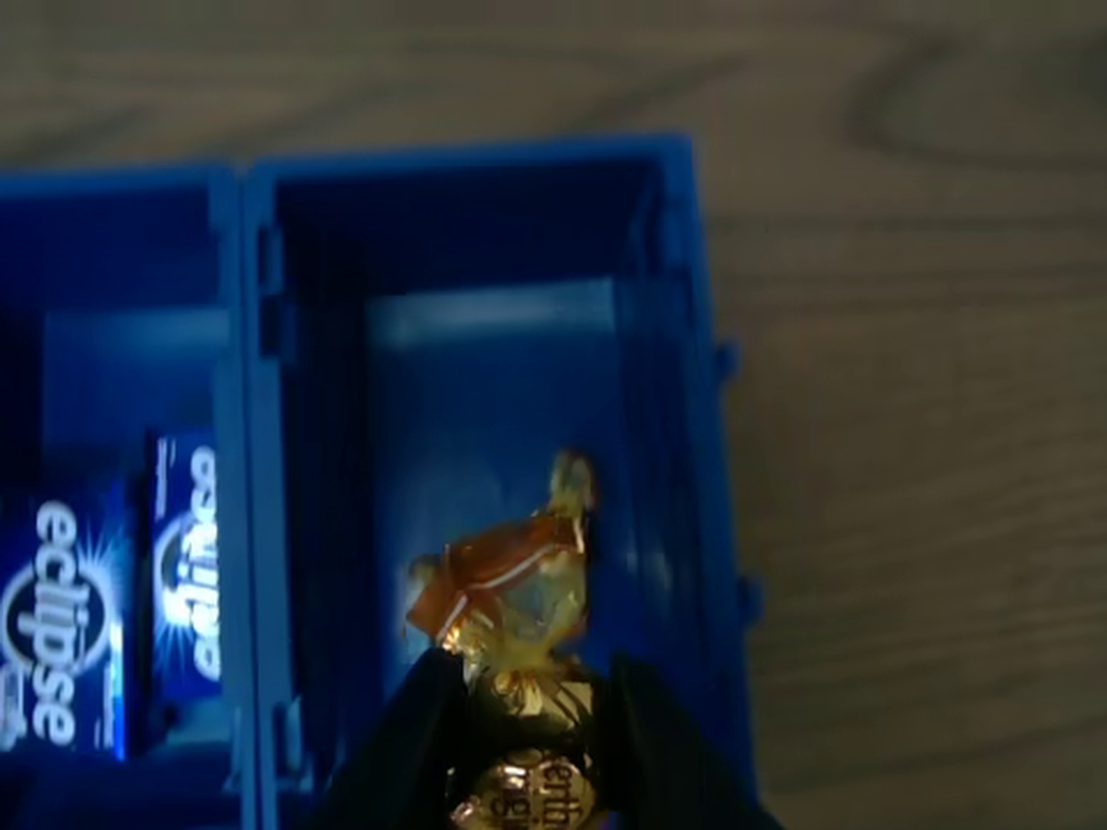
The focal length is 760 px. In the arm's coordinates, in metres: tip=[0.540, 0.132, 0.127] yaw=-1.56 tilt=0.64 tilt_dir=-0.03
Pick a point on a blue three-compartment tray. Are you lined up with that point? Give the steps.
Blue three-compartment tray: pixel (250, 464)
Where the gripper would land if it went straight down: (551, 653)
Error right in the image ≈ -0.062 m
Error up in the image ≈ 0.027 m
Image right, in the arm's axes = (cos(yaw), sin(yaw)) = (cos(-1.56), sin(-1.56)) = (0.011, -1.000)
Image up, in the arm's axes = (-sin(yaw), cos(yaw)) = (1.000, 0.011)
Move = error right × image right + error up × image up = -0.062 × (0.011, -1.000) + 0.027 × (1.000, 0.011) = (0.026, 0.062) m
New position = tip + move = (0.540, 0.132) + (0.026, 0.062) = (0.566, 0.194) m
Length of the move = √(0.026² + 0.062²) = 0.067 m
Lined up (within 0.02 m)? 0.067 ≥ 0.02, so no
